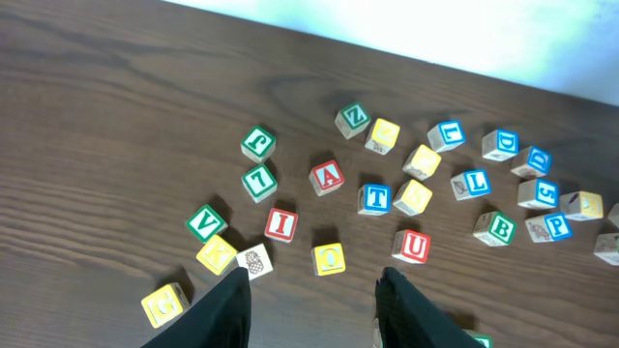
[request] how far left-right is the yellow-faced cube at pixel <381, 139> relative to the hand
Give it in inches. Round it.
[reply] 3 inches to the right
[request] How far from the tips of my gripper is the yellow cube at pixel <216, 255> in inches? Round it.
[reply] 10 inches
[request] gripper pushed 20 inches where it points... still short of the yellow-faced cube at pixel <381, 139>? Write 1 for yes and 0 for no.
[reply] 0
